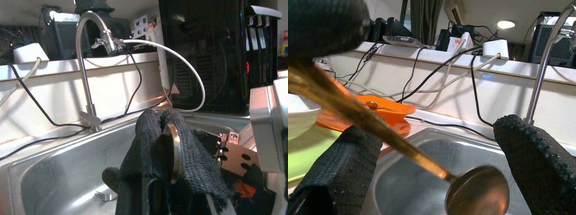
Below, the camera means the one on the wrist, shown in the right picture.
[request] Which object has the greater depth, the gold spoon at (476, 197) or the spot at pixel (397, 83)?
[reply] spot at pixel (397, 83)
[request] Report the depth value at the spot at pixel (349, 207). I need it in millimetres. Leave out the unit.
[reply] 60
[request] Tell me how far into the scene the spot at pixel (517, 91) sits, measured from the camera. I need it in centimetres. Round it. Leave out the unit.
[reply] 54
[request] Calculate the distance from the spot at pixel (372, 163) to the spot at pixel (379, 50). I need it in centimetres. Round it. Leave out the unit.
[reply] 64
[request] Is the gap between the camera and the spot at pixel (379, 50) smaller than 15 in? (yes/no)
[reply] no
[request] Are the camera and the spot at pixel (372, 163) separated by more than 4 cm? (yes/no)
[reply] yes
